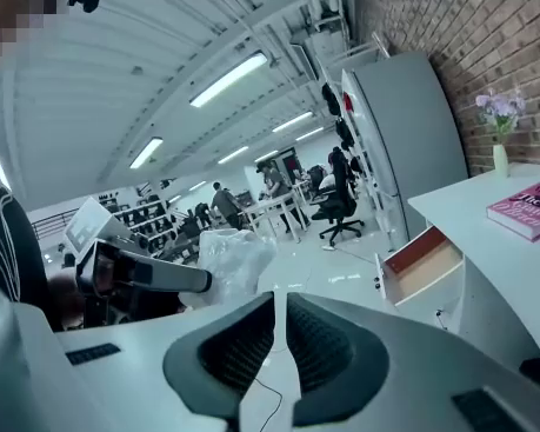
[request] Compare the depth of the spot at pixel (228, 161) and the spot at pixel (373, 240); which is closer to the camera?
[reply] spot at pixel (373, 240)
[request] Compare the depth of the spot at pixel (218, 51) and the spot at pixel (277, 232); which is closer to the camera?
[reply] spot at pixel (218, 51)
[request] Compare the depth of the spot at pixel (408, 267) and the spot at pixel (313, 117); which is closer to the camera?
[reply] spot at pixel (408, 267)
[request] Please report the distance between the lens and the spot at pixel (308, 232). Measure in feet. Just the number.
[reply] 10.4
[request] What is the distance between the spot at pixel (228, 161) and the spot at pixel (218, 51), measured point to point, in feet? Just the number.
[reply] 9.2
